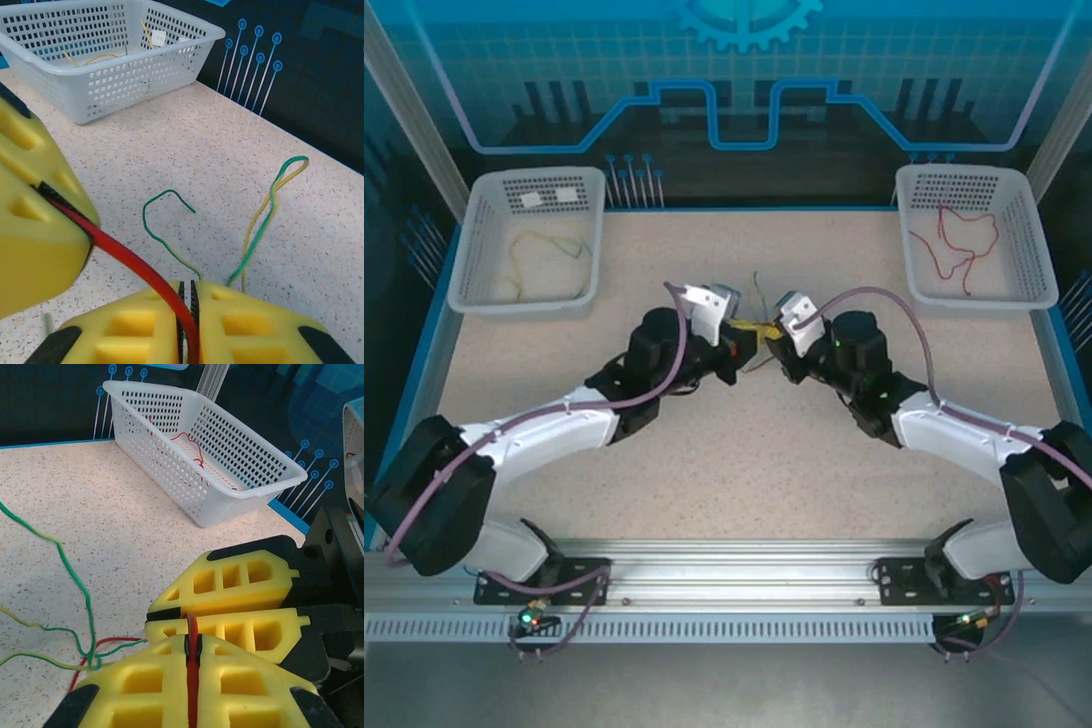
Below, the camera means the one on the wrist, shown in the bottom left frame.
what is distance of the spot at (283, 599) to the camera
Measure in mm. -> 118 millimeters
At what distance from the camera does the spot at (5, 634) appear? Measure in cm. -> 27.6 centimeters
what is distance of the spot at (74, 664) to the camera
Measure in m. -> 0.278 meters
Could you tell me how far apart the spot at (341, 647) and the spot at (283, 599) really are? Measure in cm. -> 2.8 centimeters
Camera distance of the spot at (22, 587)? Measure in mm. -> 314 millimeters
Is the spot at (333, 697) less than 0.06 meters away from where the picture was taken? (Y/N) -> N
